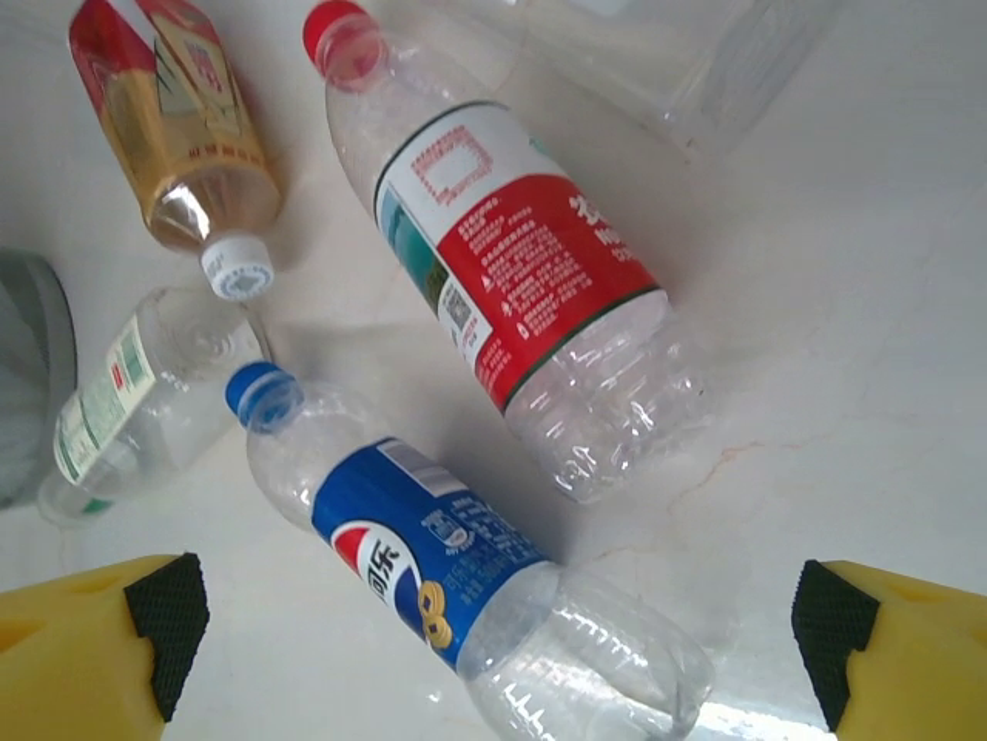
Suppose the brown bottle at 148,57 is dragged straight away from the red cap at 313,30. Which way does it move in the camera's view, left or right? left
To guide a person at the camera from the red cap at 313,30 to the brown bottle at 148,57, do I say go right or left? left
